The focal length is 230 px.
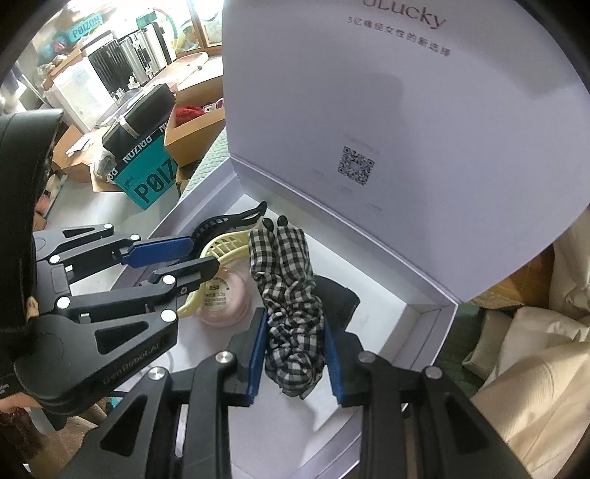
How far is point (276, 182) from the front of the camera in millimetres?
161

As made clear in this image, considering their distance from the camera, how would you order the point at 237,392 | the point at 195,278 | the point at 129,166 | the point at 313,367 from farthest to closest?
1. the point at 129,166
2. the point at 195,278
3. the point at 313,367
4. the point at 237,392

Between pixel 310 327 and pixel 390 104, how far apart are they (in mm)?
109

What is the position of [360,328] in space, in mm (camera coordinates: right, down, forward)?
(52, 59, 178)

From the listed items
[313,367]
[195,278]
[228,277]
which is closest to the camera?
[313,367]

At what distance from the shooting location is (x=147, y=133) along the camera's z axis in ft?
1.657

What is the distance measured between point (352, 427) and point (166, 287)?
16.5 cm

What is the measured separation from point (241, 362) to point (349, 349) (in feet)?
0.142

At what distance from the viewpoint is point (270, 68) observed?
8.7 centimetres

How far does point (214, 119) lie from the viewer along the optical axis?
0.396 metres

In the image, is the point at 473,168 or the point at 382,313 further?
the point at 382,313

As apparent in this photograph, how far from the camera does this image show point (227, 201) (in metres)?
0.205

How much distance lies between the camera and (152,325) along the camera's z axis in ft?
0.277

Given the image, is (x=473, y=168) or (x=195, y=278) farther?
(x=195, y=278)

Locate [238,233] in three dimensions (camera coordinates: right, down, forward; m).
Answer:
(-0.049, -0.019, 0.183)

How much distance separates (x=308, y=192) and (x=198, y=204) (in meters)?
0.102

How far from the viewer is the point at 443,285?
0.132 m

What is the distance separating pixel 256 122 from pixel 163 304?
12.2 centimetres

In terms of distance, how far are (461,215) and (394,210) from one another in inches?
1.52

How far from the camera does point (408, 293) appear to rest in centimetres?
16.7

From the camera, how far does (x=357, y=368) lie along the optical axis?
75mm

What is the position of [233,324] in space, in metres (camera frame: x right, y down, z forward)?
(-0.054, 0.057, 0.180)

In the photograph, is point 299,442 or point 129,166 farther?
point 129,166
